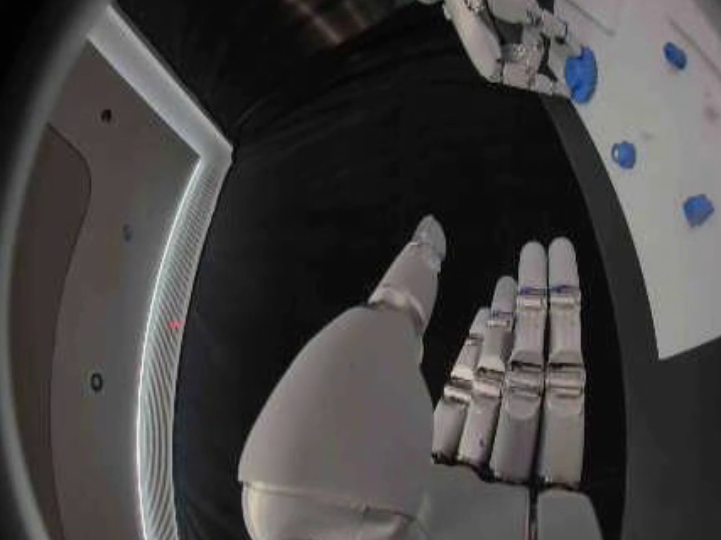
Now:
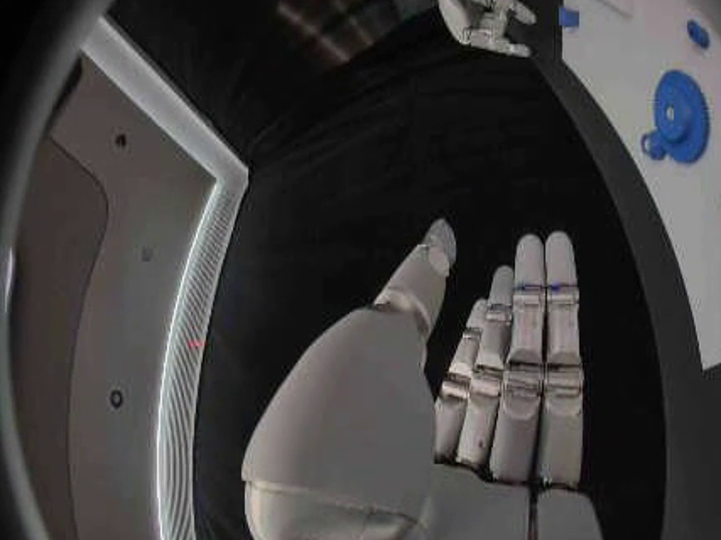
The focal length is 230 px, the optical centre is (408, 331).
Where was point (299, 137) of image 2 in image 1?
[287, 117]
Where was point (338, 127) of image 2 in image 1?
[327, 110]
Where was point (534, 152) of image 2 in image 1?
[519, 151]
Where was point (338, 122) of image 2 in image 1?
[327, 105]
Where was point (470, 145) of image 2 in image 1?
[457, 139]
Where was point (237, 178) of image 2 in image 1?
[221, 155]
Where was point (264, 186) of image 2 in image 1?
[248, 165]
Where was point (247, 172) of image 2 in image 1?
[231, 150]
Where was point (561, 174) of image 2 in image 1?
[544, 175]
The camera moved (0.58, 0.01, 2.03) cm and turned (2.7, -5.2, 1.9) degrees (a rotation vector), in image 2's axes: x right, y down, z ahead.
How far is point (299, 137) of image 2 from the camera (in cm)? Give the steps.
Match in image 1: (287, 117)
Lens distortion: too large to triangulate
Estimated depth ≈ 111.0 cm
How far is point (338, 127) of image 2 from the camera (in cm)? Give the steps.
Match in image 1: (327, 110)
Lens distortion: too large to triangulate
Estimated depth ≈ 99.0 cm
